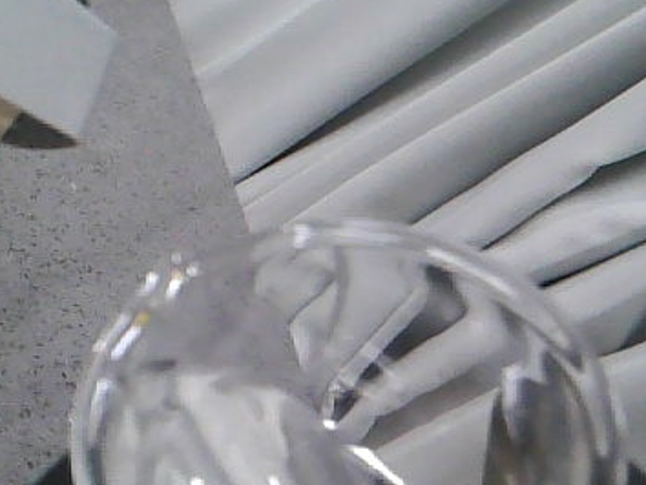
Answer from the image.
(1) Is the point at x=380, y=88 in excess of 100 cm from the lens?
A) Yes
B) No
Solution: B)
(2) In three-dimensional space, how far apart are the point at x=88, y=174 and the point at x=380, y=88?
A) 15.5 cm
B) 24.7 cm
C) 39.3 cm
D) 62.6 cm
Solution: B)
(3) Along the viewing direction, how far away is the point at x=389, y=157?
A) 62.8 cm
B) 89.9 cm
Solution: A)
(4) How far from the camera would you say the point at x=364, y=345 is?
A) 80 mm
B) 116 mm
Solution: B)
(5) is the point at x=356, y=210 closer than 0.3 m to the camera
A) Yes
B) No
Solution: B)
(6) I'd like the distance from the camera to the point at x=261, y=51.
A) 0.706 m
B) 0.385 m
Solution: A)
